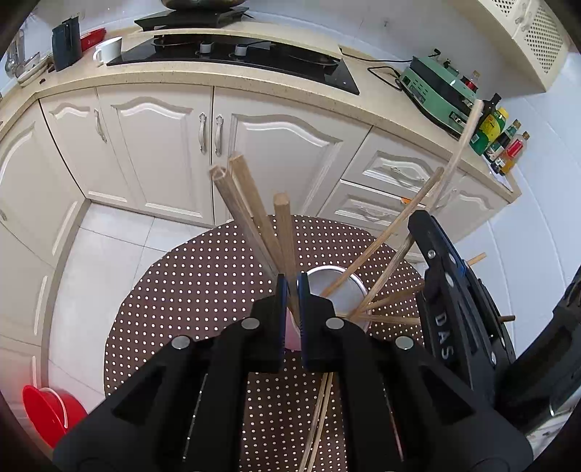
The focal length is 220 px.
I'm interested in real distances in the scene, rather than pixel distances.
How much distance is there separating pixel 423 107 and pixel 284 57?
18.54 inches

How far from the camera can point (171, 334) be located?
0.22 meters

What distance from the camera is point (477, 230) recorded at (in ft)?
2.72

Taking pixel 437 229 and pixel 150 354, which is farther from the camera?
pixel 150 354

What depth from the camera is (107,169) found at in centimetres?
65.6

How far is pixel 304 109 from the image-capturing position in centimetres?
48.0

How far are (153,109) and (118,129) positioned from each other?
0.591ft

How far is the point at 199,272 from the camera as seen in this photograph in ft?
0.88

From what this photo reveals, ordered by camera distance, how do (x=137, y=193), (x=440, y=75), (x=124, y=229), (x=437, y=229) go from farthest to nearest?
1. (x=124, y=229)
2. (x=137, y=193)
3. (x=440, y=75)
4. (x=437, y=229)

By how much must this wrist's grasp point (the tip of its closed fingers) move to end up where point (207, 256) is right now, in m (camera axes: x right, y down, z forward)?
(-0.113, 0.009, 0.152)

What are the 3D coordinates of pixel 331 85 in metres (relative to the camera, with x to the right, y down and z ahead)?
(0.098, -0.348, 0.478)

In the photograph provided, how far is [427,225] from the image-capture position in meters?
0.13

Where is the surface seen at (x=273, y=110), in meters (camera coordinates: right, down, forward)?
(-0.044, -0.271, 0.488)

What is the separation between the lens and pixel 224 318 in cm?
24.8

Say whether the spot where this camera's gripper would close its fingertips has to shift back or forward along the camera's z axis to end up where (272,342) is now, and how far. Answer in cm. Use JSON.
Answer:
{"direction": "back", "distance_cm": 6.1}

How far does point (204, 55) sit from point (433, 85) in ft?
2.27

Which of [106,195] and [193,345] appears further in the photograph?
[106,195]

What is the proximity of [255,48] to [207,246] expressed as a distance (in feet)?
1.85

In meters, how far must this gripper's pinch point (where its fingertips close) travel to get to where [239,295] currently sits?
0.16

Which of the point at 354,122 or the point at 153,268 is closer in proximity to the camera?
the point at 153,268

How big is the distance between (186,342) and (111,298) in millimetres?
1063

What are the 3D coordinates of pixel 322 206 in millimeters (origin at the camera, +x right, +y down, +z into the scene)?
(111, -63, 803)

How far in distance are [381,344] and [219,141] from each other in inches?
24.36

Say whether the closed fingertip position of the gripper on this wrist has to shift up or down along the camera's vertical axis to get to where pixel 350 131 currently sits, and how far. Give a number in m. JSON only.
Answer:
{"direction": "up", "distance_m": 0.270}

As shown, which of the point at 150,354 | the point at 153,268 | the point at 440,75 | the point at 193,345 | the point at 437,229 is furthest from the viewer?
the point at 440,75

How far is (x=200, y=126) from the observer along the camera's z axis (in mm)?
525

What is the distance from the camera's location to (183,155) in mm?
616
